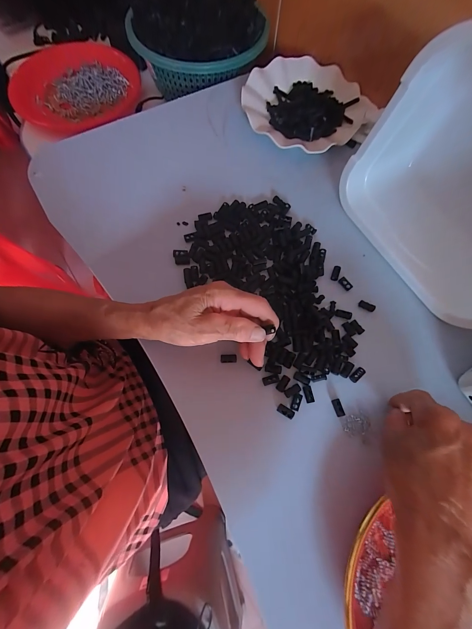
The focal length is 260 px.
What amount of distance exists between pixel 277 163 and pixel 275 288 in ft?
0.682

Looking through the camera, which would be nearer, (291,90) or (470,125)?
(470,125)

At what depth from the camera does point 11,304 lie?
0.925 feet

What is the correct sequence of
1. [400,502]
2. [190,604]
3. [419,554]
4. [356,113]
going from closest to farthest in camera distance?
[419,554], [400,502], [356,113], [190,604]

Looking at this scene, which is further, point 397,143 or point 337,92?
point 337,92

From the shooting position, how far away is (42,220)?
1.599 metres

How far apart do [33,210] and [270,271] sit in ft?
6.375

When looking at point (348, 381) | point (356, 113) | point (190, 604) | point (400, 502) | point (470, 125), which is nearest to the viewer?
point (400, 502)

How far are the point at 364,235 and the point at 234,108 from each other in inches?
10.97

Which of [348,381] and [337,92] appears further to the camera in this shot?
[337,92]

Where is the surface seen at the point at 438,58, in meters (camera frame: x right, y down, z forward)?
(0.178, -0.226, 0.230)

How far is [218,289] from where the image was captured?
23.7 centimetres

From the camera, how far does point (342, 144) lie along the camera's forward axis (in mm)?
383

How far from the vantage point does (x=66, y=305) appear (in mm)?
279

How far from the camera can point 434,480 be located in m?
0.181

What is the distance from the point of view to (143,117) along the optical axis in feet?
1.276

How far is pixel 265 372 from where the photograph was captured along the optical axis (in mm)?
293

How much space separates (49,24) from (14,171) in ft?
4.158

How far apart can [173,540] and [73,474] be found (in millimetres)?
697

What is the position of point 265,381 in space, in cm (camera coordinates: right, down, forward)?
(3.3, 7.4, 29.0)

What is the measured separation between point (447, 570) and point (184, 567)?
2.206ft

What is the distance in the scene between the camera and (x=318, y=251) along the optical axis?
0.340 meters

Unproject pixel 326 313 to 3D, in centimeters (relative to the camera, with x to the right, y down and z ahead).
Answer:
(10.9, -0.1, 31.6)
